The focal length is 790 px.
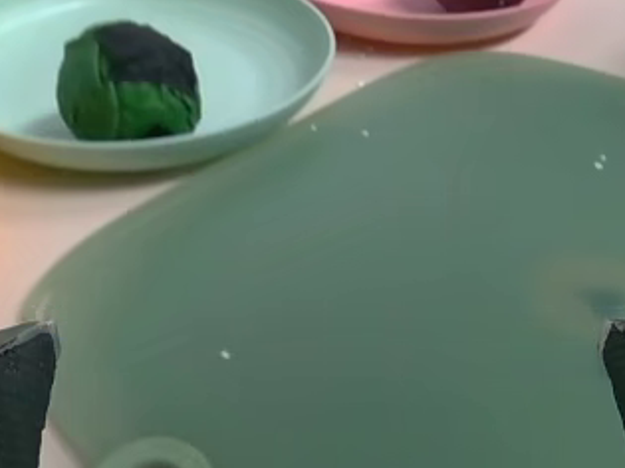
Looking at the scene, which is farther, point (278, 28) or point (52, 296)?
point (278, 28)

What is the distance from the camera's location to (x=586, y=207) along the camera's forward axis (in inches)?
12.23

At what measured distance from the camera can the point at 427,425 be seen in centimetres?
22.2

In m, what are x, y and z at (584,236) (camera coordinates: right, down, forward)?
(0.099, 0.001, 0.296)

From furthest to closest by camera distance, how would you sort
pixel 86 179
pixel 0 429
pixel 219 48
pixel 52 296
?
pixel 219 48, pixel 86 179, pixel 52 296, pixel 0 429

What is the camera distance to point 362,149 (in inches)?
13.36

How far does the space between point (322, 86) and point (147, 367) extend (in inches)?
7.90

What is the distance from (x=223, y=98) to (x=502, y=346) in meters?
0.186

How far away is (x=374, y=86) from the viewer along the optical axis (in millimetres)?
388

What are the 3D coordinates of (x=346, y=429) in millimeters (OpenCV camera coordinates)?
(9, 55, 219)

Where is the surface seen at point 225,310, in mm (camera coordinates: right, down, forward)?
(-29, 25, 256)

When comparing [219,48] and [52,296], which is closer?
[52,296]

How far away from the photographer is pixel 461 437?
0.720 feet

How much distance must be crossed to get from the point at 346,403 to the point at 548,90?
22.6 cm

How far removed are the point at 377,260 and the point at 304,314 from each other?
3.9cm

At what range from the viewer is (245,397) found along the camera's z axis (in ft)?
0.743

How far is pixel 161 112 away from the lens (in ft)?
0.995

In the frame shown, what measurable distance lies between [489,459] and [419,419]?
0.86 inches

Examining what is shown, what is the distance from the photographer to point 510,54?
0.421 metres

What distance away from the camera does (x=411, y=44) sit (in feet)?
1.394

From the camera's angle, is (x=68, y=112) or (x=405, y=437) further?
(x=68, y=112)

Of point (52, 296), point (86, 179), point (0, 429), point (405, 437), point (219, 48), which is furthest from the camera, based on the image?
point (219, 48)

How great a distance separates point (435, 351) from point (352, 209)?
7.9 centimetres
